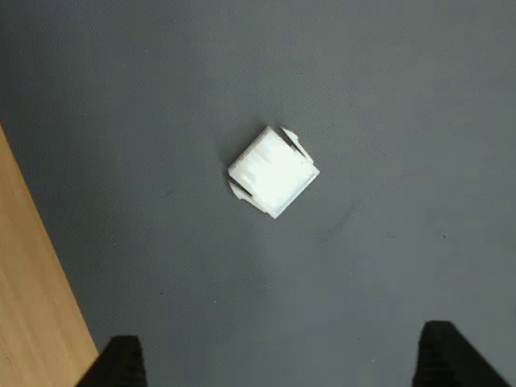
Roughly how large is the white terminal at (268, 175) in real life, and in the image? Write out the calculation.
Real size ≈ 2.9 cm
Endpoints: (245, 200), (299, 143)
Size in the image = √((299 − 245)² + (200 − 143)²) = 79 px
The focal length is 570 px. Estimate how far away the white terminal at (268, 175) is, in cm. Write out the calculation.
Depth = focal length × real size / size in the image = 570 × 2.9 / 79 = 20.9 cm
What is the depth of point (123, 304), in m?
0.220
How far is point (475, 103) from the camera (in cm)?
21.1
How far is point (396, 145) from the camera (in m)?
0.211
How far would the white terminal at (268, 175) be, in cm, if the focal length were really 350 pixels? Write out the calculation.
Depth = focal length × real size / size in the image = 350 × 2.9 / 79 = 12.8 cm
